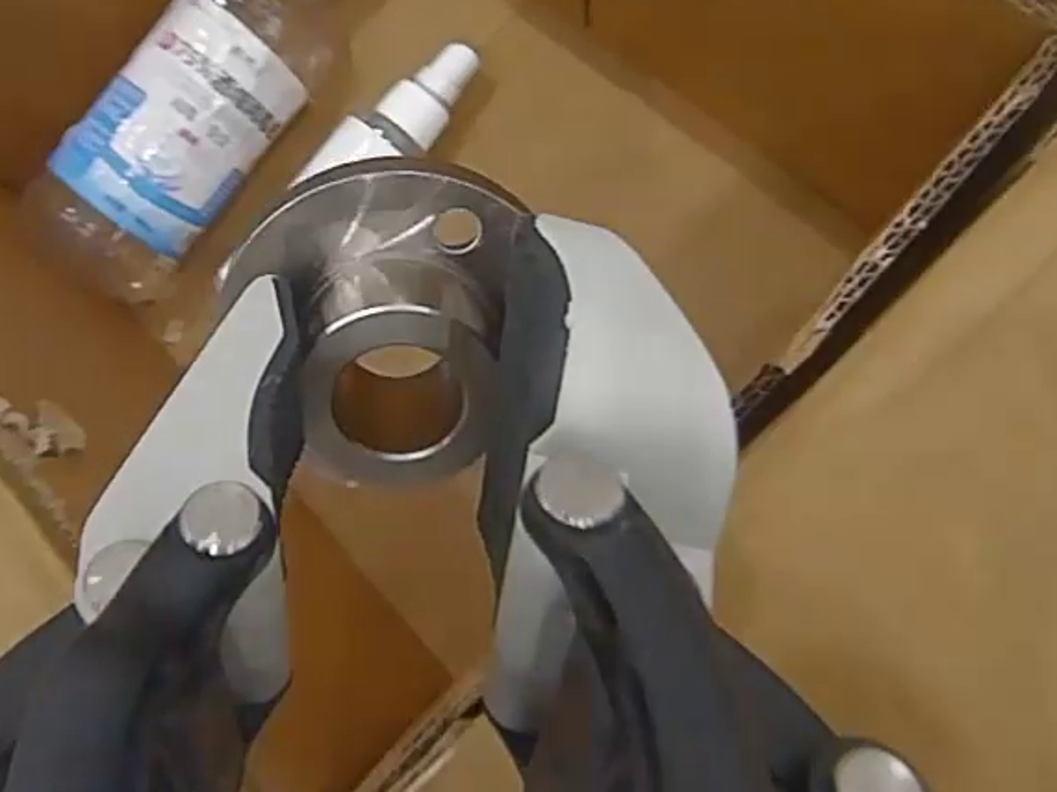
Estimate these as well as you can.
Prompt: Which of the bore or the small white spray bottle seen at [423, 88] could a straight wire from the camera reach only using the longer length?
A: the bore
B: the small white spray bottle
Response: B

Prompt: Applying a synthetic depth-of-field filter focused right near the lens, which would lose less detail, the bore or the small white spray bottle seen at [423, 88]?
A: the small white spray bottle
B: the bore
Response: B

